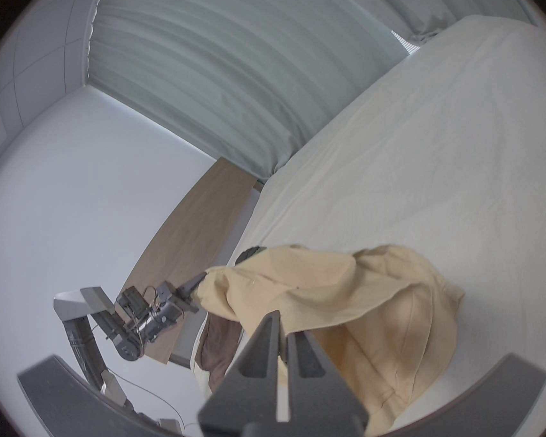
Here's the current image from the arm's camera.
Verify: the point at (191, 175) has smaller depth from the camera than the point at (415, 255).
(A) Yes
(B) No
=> (B)
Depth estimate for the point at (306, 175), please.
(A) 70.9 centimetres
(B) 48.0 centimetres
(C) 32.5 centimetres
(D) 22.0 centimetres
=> (A)
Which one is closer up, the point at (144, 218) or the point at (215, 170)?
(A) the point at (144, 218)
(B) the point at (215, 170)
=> (A)
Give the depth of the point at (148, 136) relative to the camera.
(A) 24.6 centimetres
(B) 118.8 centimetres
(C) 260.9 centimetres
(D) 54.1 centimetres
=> (B)
